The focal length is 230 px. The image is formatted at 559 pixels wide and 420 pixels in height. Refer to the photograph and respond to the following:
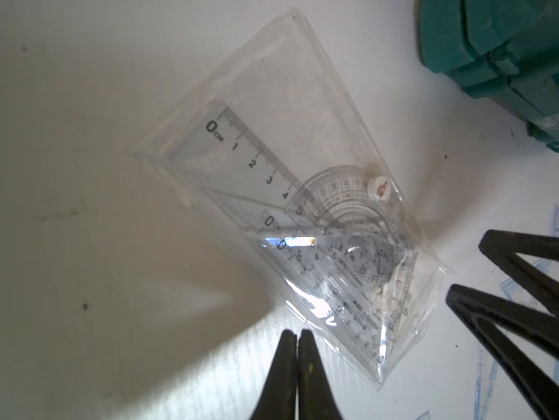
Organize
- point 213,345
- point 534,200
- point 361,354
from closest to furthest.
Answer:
point 213,345 → point 361,354 → point 534,200

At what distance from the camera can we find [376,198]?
13.0 centimetres

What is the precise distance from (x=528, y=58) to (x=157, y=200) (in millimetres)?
200

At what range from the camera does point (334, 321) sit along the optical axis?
4.89 inches

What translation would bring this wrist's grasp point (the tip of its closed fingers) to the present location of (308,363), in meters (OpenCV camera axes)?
(0.002, -0.005, -0.021)

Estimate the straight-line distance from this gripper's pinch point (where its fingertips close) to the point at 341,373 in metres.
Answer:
0.055

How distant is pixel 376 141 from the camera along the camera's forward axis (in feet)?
0.415

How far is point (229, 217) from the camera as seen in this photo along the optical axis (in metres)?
0.099

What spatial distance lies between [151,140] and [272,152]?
0.149ft

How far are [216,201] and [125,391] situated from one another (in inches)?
2.79

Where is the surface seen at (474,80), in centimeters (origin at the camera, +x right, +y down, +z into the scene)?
(12.1, -7.5, 13.6)

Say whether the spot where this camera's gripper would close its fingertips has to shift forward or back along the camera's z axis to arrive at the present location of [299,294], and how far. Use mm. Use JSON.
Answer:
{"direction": "forward", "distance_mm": 20}

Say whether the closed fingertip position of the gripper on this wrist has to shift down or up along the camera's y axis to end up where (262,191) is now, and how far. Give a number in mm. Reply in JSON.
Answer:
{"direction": "up", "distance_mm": 58}

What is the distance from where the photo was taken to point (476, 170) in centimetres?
16.8

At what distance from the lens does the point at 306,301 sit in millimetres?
116

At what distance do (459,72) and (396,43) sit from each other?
0.045 m

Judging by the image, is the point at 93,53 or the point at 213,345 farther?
the point at 213,345

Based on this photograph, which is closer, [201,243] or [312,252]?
[201,243]

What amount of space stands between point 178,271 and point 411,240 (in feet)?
0.437

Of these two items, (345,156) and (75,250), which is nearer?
(75,250)

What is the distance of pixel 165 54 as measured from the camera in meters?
0.086

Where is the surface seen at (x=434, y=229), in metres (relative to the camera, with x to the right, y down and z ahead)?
(0.106, 0.012, 0.152)

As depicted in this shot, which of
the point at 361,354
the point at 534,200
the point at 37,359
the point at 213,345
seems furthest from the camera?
the point at 534,200

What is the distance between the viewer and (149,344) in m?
0.090

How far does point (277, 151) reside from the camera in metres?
0.105

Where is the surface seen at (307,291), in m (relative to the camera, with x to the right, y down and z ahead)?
(0.015, 0.038, 0.116)

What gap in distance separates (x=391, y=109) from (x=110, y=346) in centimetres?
16.3
